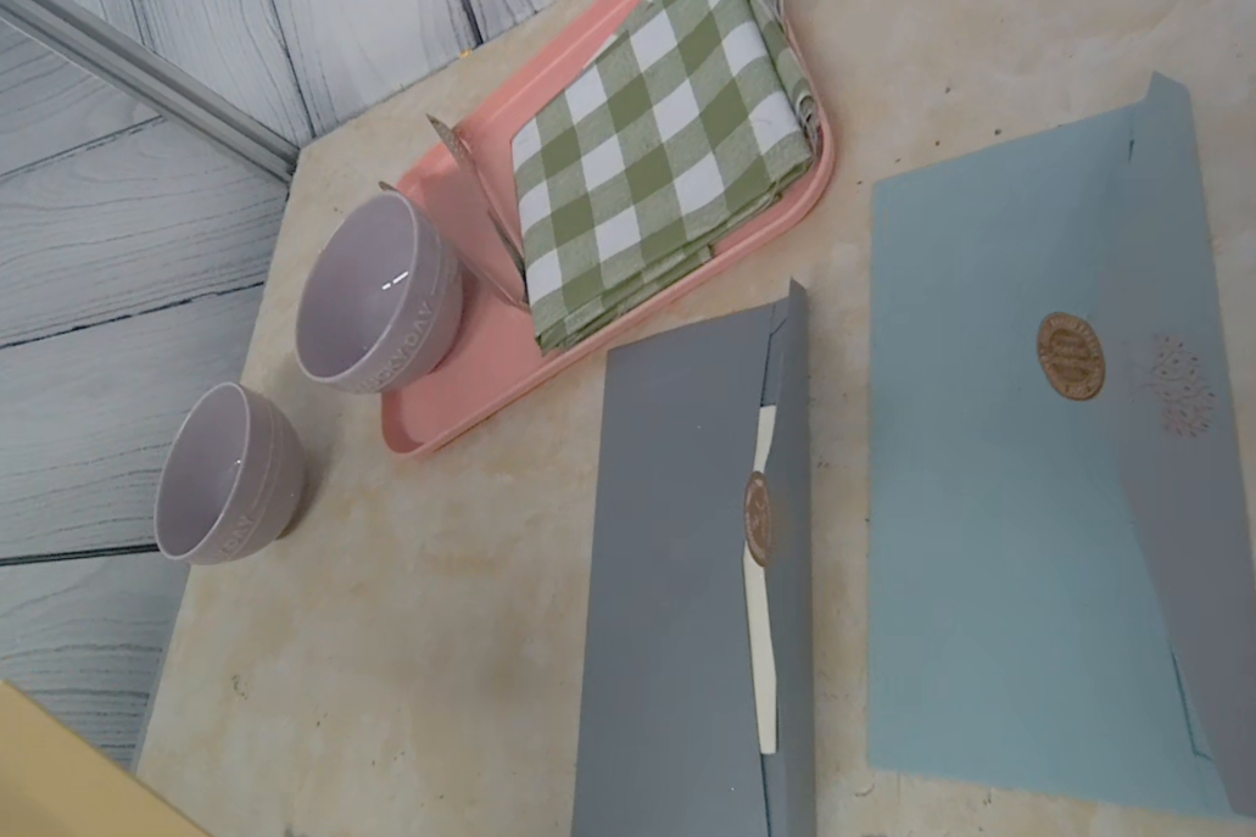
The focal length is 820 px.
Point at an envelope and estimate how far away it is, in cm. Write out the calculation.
Position in the image: (1062, 543)
Opposite edges: (1002, 144), (1078, 796)
Size in the image = sqrt((1078 - 1002)**2 + (796 - 144)**2) = 656 px
True size ~ 21.5 cm
Distance from the camera = focal length * true size / size in the image = 820 * 21.5 / 656 = 26.9 cm
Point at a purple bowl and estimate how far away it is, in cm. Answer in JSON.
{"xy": [356, 314], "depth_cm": 50.6}
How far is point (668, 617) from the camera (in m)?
0.348
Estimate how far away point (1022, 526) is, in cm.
27.3
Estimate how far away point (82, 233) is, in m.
0.671
